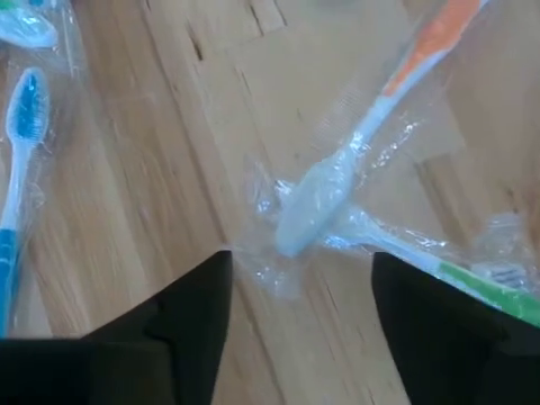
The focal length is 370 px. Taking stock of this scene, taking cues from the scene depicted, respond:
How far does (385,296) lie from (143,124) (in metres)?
0.110

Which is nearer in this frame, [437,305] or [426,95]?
[437,305]

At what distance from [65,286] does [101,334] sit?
9.7 centimetres

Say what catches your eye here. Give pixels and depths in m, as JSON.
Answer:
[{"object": "orange-handled toothbrush", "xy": [358, 146], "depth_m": 0.136}]

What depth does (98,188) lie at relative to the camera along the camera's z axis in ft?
0.475

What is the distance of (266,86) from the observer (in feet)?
0.466

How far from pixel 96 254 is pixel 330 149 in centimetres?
9.9

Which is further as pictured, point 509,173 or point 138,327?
point 509,173

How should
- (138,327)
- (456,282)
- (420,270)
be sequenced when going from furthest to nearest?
(456,282) > (420,270) > (138,327)

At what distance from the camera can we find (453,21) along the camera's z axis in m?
0.137

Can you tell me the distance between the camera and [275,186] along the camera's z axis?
0.138m

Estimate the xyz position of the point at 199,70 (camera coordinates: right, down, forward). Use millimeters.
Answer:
(-28, -53, 145)

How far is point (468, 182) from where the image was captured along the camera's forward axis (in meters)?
0.131

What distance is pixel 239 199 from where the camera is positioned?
13.9cm

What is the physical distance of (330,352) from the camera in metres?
0.130

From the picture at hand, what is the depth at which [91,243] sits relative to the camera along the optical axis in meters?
0.143

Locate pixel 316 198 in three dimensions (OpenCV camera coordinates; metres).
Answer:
(0.017, -0.001, 0.136)

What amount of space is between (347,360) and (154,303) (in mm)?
85
